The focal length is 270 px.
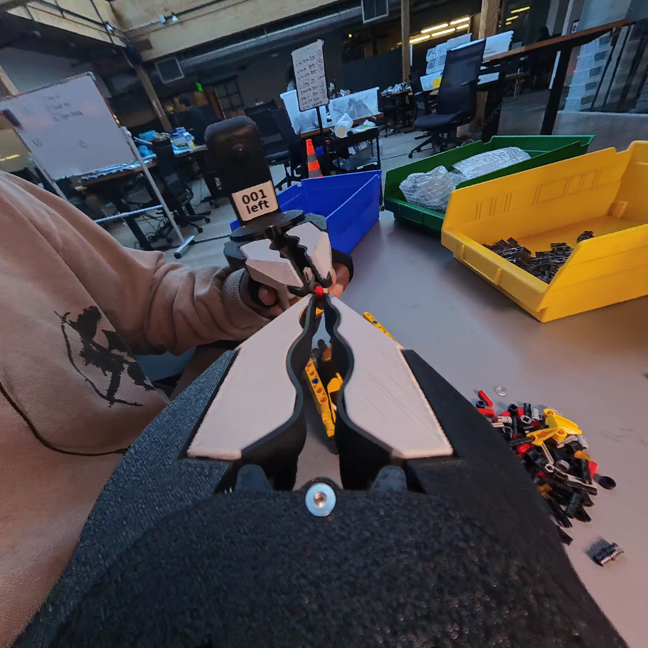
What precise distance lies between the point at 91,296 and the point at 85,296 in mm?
40

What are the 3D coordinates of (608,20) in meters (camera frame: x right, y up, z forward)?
(3.742, 3.986, 3.573)

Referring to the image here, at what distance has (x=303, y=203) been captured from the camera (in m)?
0.698

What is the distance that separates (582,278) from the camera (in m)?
0.263

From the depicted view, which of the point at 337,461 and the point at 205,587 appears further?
the point at 337,461

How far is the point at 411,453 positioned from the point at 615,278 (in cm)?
34.9

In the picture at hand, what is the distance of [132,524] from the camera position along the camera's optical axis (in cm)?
5.1

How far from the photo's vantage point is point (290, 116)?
252.2 cm

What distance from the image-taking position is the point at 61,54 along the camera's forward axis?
15.500 feet

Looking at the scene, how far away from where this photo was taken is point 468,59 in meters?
2.844

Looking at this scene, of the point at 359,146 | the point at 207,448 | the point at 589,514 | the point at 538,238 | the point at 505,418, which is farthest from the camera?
the point at 359,146

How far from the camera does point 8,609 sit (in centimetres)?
14.4

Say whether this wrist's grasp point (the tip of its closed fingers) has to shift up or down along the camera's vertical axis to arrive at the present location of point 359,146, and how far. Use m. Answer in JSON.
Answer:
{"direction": "up", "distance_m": 1.869}

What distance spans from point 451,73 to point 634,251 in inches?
160.13

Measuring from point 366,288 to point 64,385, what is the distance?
1.201 feet

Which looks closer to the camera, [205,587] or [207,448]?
[205,587]

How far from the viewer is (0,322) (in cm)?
19.6

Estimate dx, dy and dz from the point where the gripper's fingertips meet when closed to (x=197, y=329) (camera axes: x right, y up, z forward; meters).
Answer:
(-0.162, -0.021, 0.195)

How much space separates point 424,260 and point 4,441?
1.665 feet

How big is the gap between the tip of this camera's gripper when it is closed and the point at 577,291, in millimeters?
284

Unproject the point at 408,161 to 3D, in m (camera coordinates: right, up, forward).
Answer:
(1.238, 2.379, 3.980)

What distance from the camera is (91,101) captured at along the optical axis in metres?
2.177

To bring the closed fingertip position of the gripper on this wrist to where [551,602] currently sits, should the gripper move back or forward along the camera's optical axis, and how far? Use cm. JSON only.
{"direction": "back", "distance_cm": 11.3}

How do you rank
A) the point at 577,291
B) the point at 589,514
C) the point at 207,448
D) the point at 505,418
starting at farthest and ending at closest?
the point at 577,291 > the point at 505,418 > the point at 589,514 > the point at 207,448

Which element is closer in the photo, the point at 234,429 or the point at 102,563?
the point at 102,563

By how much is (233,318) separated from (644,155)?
2.024 ft

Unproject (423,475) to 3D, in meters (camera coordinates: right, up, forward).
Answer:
(0.022, -0.033, 0.060)
